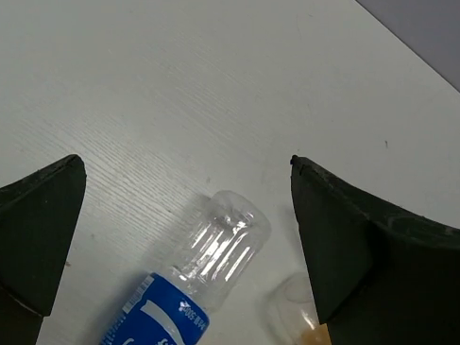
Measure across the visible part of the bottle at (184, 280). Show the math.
True span: about 6.9 cm
Endpoints: (162, 263), (218, 306)
Span in the image = sqrt((218 - 162)^2 + (306 - 263)^2) = 71 px
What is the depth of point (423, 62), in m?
0.557
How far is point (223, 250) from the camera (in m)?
0.368
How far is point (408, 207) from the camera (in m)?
0.469
